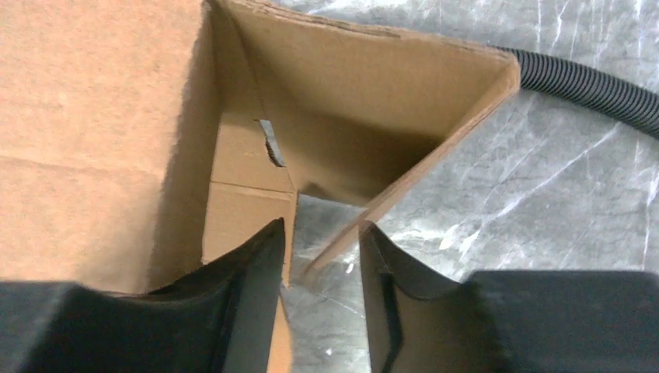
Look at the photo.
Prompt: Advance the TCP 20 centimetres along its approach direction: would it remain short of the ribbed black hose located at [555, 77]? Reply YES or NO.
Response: NO.

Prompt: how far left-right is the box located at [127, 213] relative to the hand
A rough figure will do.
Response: Left by 5 centimetres.

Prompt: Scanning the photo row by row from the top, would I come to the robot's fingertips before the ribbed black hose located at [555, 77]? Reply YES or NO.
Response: NO.

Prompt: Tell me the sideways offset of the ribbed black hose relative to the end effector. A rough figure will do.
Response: Right by 16 centimetres.

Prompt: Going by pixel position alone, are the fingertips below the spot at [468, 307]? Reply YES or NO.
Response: NO.

